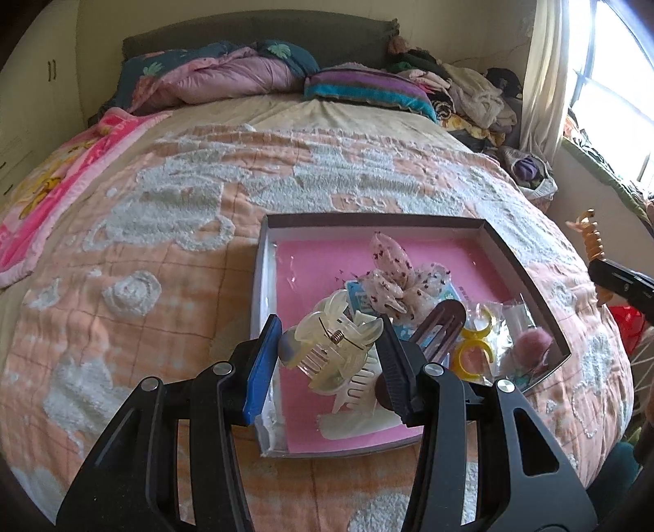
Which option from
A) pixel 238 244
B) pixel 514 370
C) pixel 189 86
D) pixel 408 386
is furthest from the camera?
pixel 189 86

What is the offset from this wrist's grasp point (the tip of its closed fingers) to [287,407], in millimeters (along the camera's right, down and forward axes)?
(-28, 74, 32)

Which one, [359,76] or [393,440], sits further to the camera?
[359,76]

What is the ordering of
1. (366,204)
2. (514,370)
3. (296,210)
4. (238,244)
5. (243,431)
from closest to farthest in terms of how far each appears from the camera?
(243,431) → (514,370) → (238,244) → (296,210) → (366,204)

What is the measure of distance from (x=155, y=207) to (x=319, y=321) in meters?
0.341

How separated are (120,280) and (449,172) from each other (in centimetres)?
64.5

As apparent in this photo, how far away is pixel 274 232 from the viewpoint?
0.273 m

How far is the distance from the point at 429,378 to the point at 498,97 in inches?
79.75

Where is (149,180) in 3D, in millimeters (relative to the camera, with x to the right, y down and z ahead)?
(-327, -149, 365)

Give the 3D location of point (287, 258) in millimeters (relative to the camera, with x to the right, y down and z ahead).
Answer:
(-42, -2, 268)

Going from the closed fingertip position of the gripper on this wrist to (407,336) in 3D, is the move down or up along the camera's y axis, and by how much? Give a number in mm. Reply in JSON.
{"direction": "down", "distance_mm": 29}

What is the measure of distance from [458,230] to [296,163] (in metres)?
0.290

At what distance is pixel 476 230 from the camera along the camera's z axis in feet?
1.035

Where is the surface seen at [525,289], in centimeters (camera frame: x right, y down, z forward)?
(24.4, 3.5, 23.6)

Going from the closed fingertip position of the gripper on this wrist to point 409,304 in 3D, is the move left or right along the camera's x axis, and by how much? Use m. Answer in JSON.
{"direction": "right", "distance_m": 0.071}

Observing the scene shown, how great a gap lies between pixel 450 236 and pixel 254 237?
0.255m

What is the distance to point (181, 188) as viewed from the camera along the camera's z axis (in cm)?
34.1

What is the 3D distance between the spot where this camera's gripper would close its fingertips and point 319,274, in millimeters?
128

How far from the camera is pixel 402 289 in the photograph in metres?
0.220

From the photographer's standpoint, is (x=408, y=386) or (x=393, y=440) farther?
(x=393, y=440)

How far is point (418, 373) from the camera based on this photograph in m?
0.076

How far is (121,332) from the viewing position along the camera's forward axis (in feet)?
0.579

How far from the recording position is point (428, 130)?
77.1 centimetres

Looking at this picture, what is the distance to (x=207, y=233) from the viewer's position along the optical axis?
28.1 centimetres

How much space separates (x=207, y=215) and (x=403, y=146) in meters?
0.503

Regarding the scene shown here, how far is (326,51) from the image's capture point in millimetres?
1336
